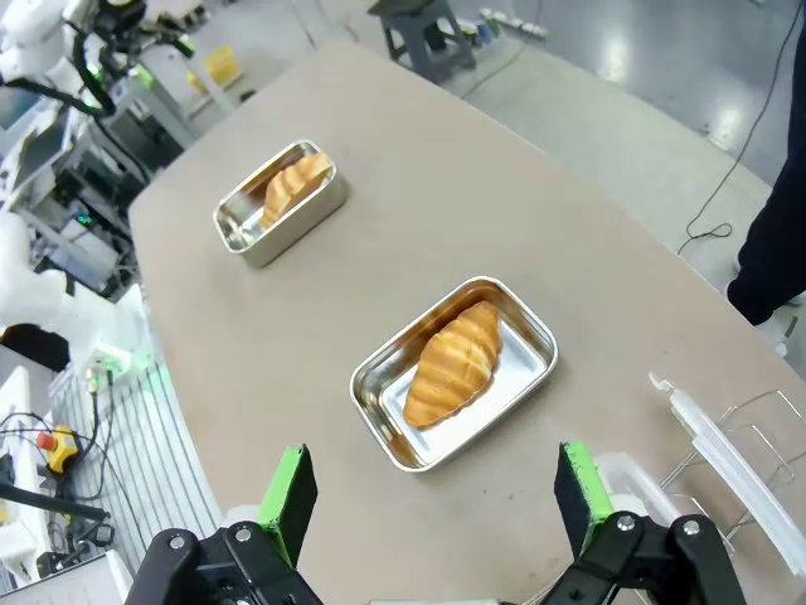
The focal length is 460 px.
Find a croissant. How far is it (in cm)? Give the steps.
Position in the image: (460, 356)
Edge pixels: (404, 416), (497, 323)
Apparent span = √((497 − 404)² + (416 − 323)²) = 132 px
Real span ≈ 13.1 cm
Distance from the camera = focal length × real span ÷ apparent span = 460 × 13.1 ÷ 132 = 45.7 cm
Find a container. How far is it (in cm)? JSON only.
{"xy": [382, 378], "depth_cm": 47.5}
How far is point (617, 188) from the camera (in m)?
1.52
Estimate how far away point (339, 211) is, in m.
0.63
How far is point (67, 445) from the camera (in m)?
0.76
